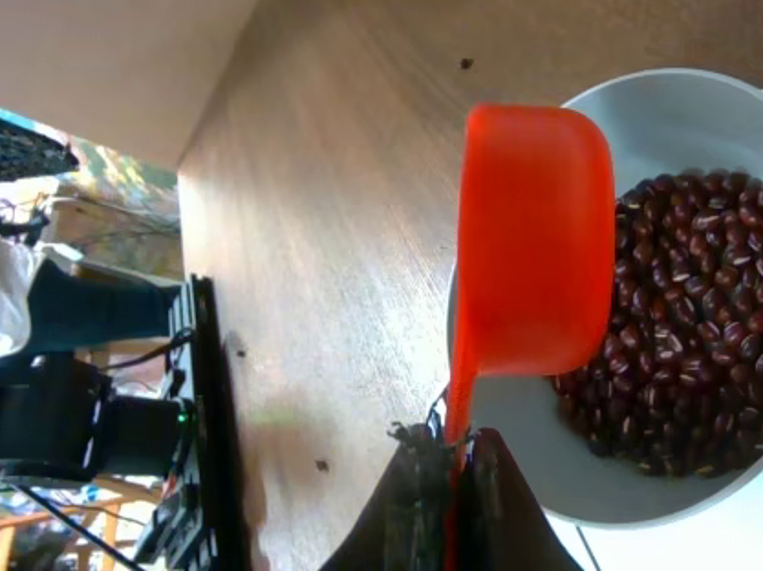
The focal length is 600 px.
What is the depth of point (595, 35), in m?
0.310
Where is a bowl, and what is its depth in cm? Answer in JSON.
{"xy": [681, 119], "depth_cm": 17.1}
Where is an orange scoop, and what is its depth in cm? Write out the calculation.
Position in the image: (535, 244)
Edges: (458, 272), (611, 281)
Size in pixels = sqrt((611 - 458)**2 + (281 - 272)**2) = 153 px
Real size ~ 2.6 cm
Depth = focal length * real size / size in pixels = 600 * 2.6 / 153 = 10.2 cm
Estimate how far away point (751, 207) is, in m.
0.172
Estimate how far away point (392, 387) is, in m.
0.352
